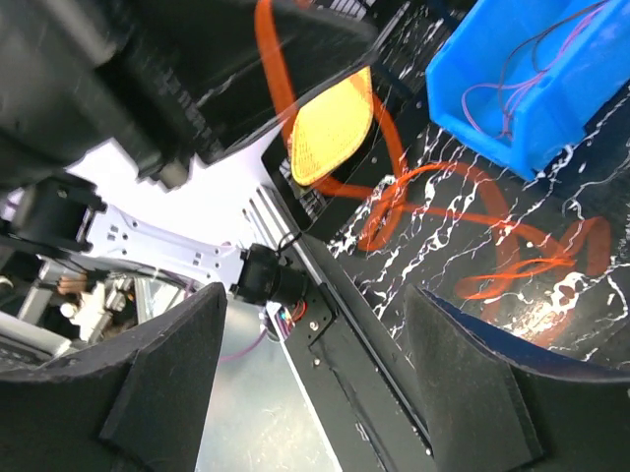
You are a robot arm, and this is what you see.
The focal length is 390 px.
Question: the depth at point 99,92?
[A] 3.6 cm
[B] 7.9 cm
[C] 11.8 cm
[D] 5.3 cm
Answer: C

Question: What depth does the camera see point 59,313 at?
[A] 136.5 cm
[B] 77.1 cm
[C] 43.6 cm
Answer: A

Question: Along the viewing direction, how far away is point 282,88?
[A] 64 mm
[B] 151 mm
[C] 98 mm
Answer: B

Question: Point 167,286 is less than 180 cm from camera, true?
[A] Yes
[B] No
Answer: A

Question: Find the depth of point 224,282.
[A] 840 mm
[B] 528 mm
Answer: B

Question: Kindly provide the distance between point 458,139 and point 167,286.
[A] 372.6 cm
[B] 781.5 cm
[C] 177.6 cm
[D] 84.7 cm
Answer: D

